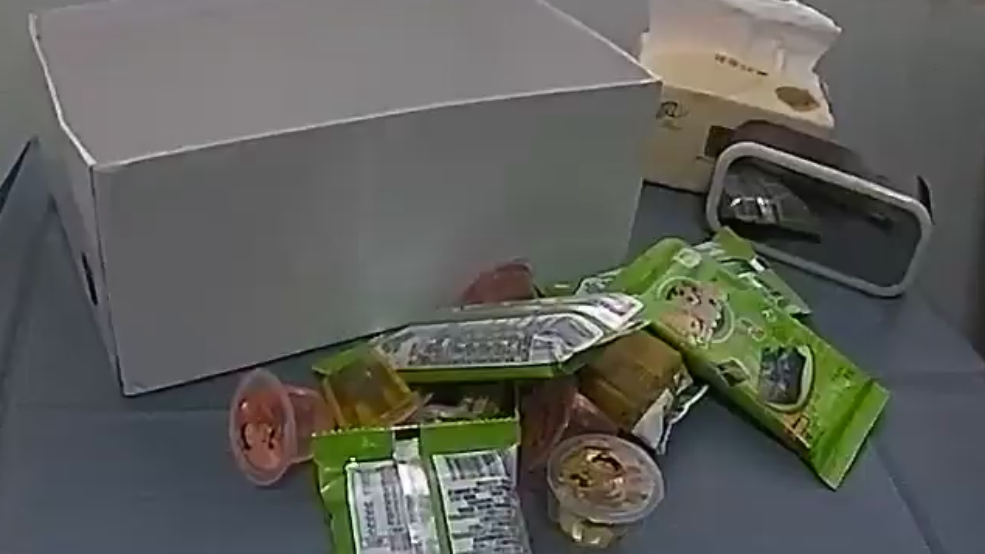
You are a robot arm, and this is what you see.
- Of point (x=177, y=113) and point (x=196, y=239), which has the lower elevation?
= point (x=177, y=113)
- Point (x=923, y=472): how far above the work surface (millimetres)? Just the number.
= 0
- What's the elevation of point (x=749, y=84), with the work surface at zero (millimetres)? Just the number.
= 78
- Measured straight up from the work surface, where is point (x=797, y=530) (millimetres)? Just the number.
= 0
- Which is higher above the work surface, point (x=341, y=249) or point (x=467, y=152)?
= point (x=467, y=152)
